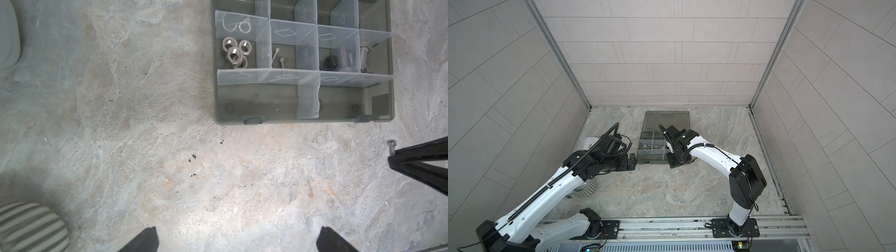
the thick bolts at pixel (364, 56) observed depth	0.301 metres.
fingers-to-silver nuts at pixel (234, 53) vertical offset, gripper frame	0.076 metres up.
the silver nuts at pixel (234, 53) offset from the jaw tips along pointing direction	0.225 metres.
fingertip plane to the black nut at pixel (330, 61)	0.256 metres.
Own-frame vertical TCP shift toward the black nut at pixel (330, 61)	Up.
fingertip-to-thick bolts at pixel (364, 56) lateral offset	0.224 metres to the right.
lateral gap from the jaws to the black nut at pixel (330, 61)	0.163 metres to the right.
